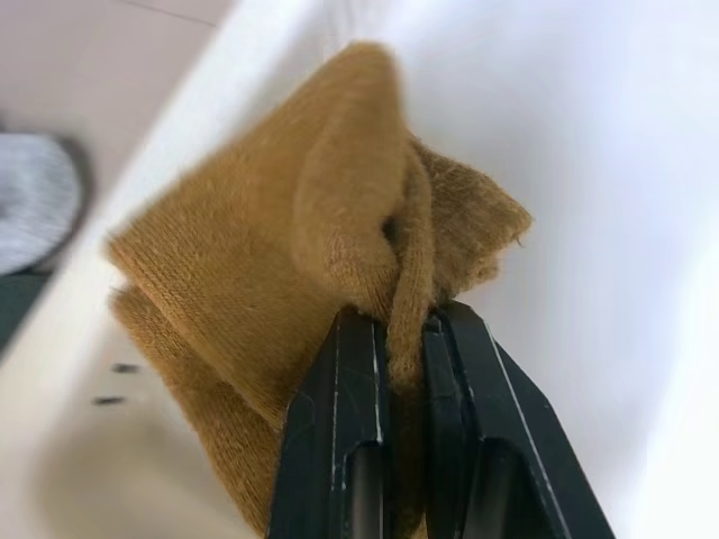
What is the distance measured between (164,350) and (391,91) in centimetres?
7.2

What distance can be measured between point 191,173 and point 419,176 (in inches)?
2.00

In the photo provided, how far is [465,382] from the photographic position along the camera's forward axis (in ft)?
0.209

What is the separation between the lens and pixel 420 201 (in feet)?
0.290

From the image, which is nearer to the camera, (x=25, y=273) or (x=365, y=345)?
(x=365, y=345)

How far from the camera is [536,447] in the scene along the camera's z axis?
5.7 centimetres

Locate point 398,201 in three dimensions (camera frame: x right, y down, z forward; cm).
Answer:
(0.9, -1.3, 8.6)

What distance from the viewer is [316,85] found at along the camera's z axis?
97 millimetres

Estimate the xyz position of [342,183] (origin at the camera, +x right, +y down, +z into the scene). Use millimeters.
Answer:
(-2, -16, 82)

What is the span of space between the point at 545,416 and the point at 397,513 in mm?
26

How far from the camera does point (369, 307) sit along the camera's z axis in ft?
0.256

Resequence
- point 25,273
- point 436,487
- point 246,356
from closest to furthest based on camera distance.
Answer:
point 436,487, point 246,356, point 25,273

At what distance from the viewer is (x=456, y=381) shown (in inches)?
2.55

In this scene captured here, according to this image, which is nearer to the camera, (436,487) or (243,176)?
(436,487)

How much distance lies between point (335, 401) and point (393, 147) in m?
0.050

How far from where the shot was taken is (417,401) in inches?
2.71

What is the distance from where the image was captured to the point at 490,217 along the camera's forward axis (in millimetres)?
92

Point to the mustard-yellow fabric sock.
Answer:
(292, 246)
